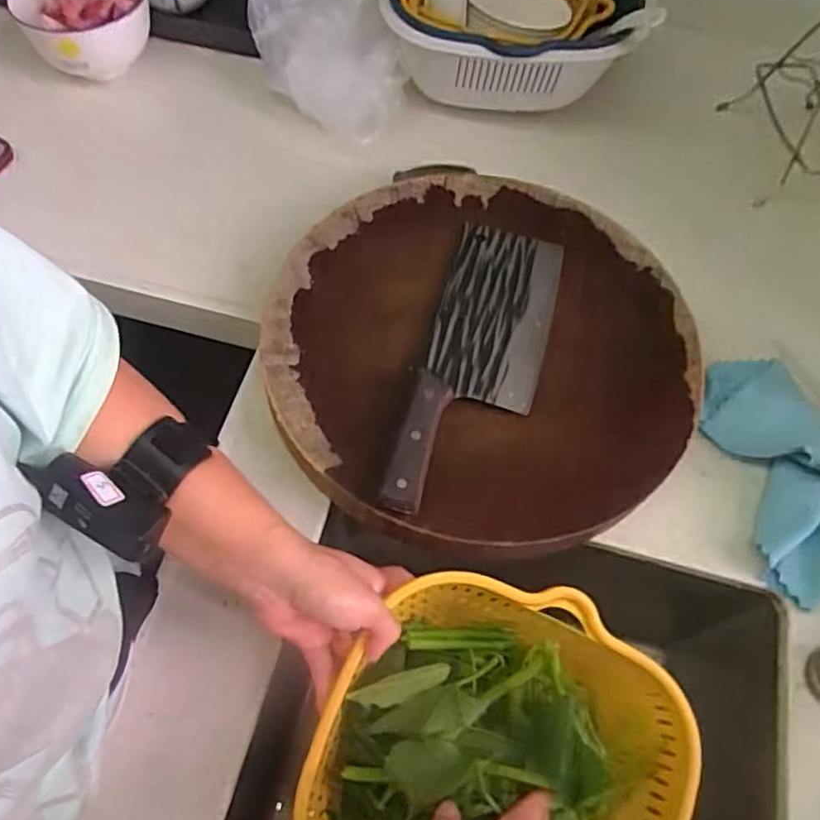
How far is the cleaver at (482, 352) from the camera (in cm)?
52.8
